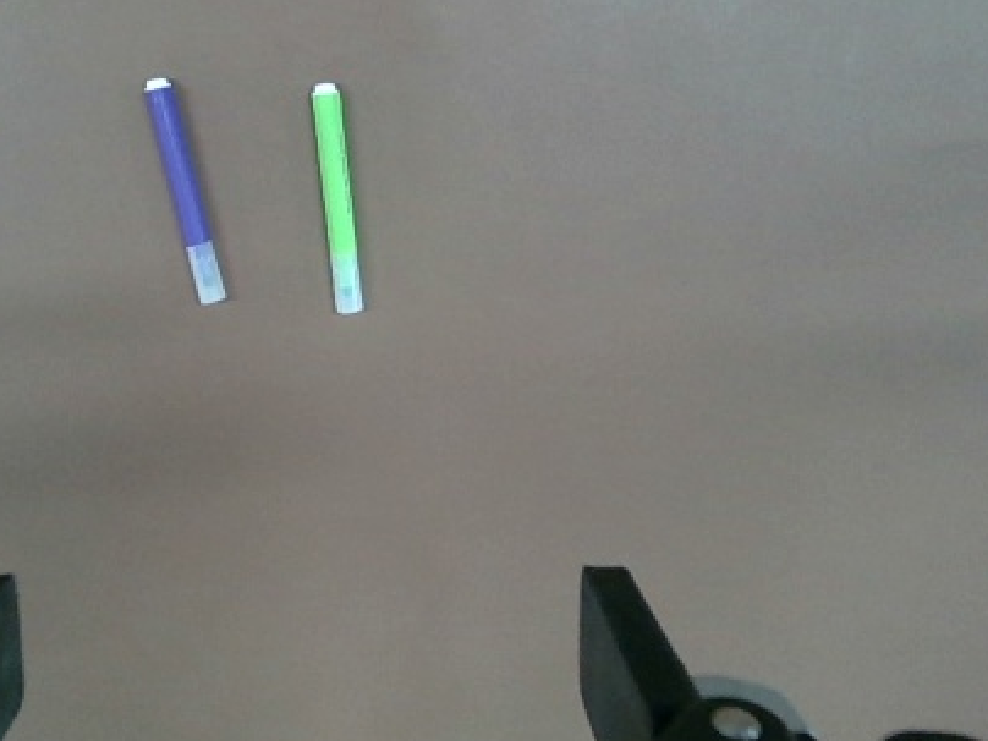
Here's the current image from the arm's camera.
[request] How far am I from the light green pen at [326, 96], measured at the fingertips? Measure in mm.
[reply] About 396 mm straight-line.
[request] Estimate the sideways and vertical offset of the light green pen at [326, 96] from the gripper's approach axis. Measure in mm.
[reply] It's 12 mm left and 105 mm up in the gripper's frame.
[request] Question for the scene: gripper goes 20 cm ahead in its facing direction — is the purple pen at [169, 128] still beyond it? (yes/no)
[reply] yes
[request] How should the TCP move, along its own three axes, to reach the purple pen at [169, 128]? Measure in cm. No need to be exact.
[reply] The hand-frame displacement from the fingertips to the purple pen at [169, 128] is 10 cm left, 9 cm up and 38 cm forward.
